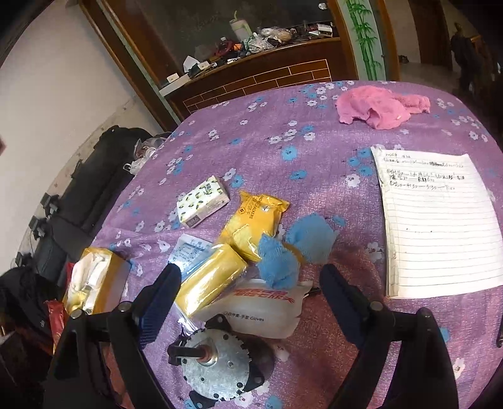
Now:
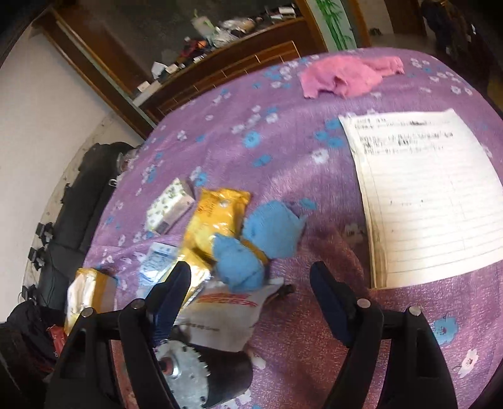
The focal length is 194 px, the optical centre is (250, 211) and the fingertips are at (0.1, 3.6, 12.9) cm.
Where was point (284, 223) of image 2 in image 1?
[323, 234]
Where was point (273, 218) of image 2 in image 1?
[316, 229]
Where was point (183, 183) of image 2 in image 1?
[219, 182]
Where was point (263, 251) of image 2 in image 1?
[304, 255]
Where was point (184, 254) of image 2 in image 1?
[223, 249]
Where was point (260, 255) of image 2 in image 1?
[300, 259]
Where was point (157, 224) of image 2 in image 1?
[189, 216]
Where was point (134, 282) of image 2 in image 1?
[153, 270]
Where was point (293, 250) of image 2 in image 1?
[326, 258]
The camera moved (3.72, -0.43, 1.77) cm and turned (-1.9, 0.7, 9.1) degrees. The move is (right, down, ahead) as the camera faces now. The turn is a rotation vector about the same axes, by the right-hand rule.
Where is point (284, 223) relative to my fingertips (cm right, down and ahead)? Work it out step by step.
Match in image 1: (323, 234)
Lens distortion: too large to triangulate
Depth ≈ 14.3 cm
Right of the camera = (x - centre x) · depth / focal length = (284 - 250) · 14.3 / 194 = 2.5 cm
Down from the camera = (y - centre y) · depth / focal length = (223 - 211) · 14.3 / 194 = 0.9 cm
From the fingertips = (right, down, depth) - fingertips = (2.5, 0.9, 14.3) - (0.1, 3.6, 12.9) = (2.4, -2.7, 1.4) cm
If I closed now, would that point be between the fingertips? no
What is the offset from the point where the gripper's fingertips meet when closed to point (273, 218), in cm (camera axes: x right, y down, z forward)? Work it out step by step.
Match in image 1: (316, 229)
Lens distortion: small
With the camera's turn undone = (316, 229) rotated by (1.9, -0.7, -9.1) degrees = (315, 212)
Shift in x = 315 - 273 = 42 px
Pixels from centre = 315 - 250 = 65 px
Depth = (focal length · move right - pixels from centre · move ahead) / shift = (194 · 3.72 - 65 · 1.77) / 42 = (721.68 - 115.05) / 42 = 606.63 / 42 = 14.4 cm
Right of the camera = (x - centre x) · depth / focal length = (273 - 250) · 14.4 / 194 = 1.7 cm
Down from the camera = (y - centre y) · depth / focal length = (218 - 211) · 14.4 / 194 = 0.5 cm
From the fingertips = (right, down, depth) - fingertips = (1.7, 0.5, 14.4) - (0.1, 3.6, 12.9) = (1.6, -3.1, 1.5) cm
If I closed now, would that point be between the fingertips? no
